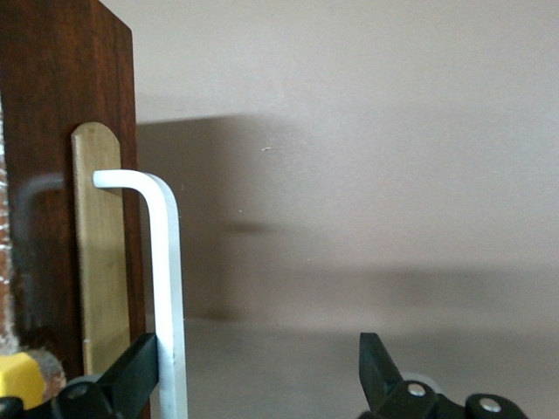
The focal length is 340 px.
How far the fingers are from the handle bar @ column 167, row 289, in cm? Leave out the unit. 5.4
